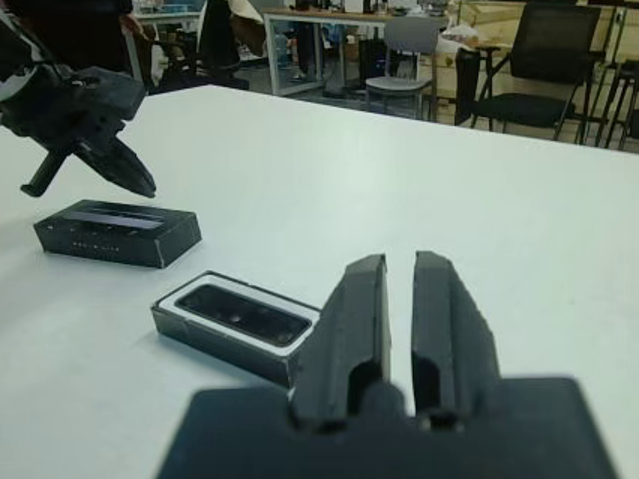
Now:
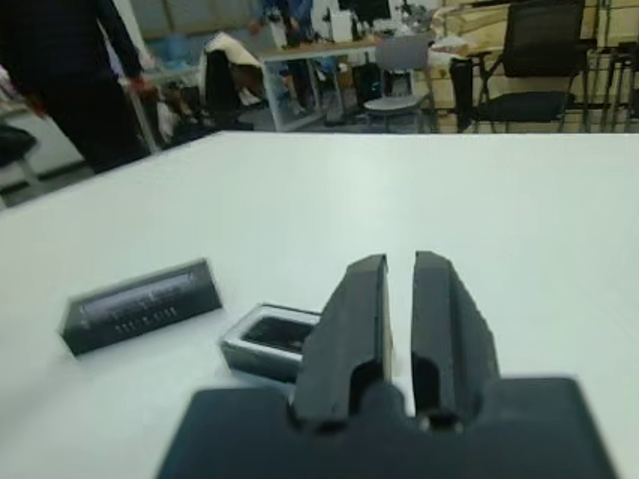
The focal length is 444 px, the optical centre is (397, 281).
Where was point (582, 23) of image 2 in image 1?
[594, 34]
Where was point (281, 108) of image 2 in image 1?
[280, 70]
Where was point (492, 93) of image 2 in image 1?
[495, 90]
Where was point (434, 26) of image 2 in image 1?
[448, 12]
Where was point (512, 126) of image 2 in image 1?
[509, 127]
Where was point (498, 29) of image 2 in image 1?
[511, 26]
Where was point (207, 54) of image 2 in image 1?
[209, 1]
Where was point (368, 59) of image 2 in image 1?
[376, 34]
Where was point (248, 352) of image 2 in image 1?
[178, 319]
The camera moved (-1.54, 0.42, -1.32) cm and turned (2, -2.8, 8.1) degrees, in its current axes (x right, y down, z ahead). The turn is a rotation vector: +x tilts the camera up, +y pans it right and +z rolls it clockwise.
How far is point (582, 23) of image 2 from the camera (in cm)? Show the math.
Match in image 1: (594, 34)
Lens distortion: small
Without the rotation = (594, 34) rotated by (-2, 2.8, -8.1) degrees = (580, 22)
Parallax in x = 580 - 582 = -2 px, too small to triangulate
Depth by eye ≈ 252.5 cm
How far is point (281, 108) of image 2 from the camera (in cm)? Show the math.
Match in image 1: (280, 70)
Lens distortion: small
Without the rotation = (280, 70) rotated by (-2, 2.8, -8.1) degrees = (278, 108)
Parallax in x = 278 - 281 = -3 px, too small to triangulate
Depth by eye ≈ 409.8 cm
